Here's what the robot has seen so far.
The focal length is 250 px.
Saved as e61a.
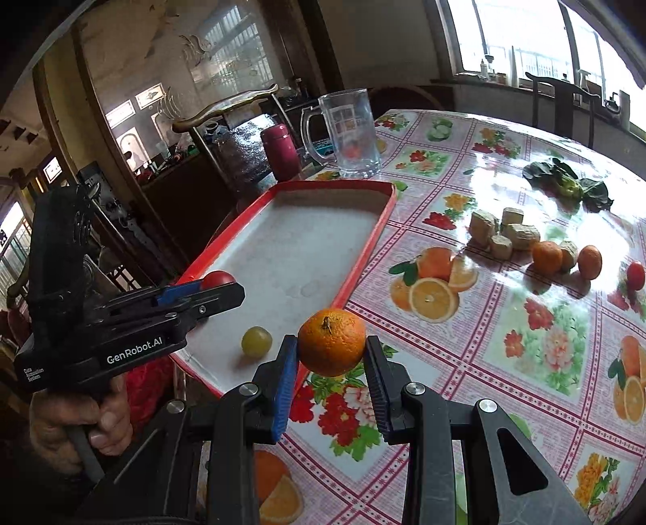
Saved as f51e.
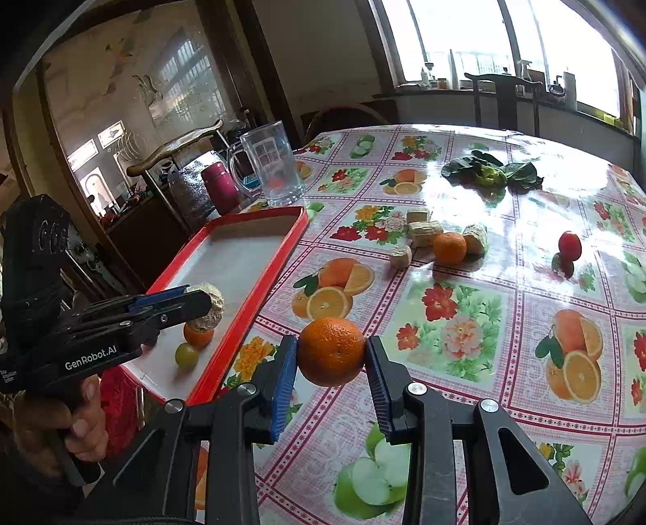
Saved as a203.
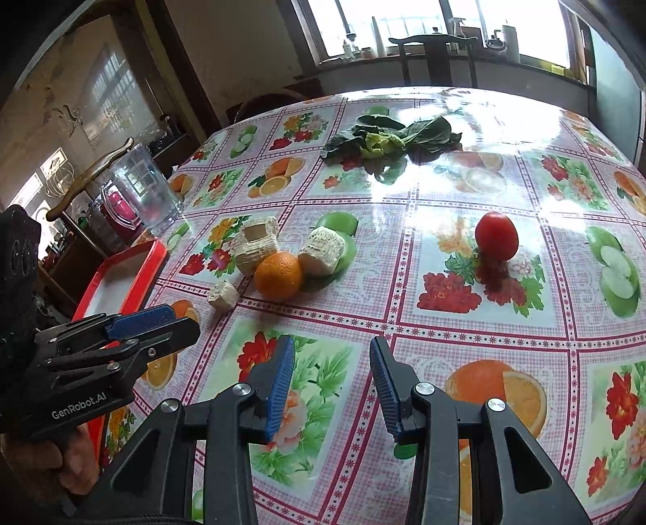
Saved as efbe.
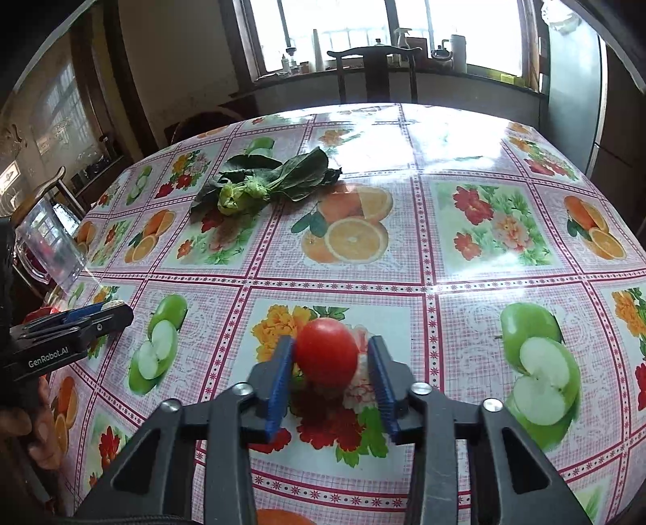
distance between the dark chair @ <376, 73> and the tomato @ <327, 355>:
1.323 m.
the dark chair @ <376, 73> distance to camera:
0.895 m.
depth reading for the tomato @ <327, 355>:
0.105 m.
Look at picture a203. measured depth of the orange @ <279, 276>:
0.161 m.
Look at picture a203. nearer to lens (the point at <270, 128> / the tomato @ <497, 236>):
The tomato @ <497, 236>.
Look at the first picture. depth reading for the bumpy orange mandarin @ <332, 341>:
0.106 m.
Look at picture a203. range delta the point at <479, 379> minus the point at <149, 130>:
-0.910 m.
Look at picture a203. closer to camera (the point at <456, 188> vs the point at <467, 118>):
The point at <456, 188>.
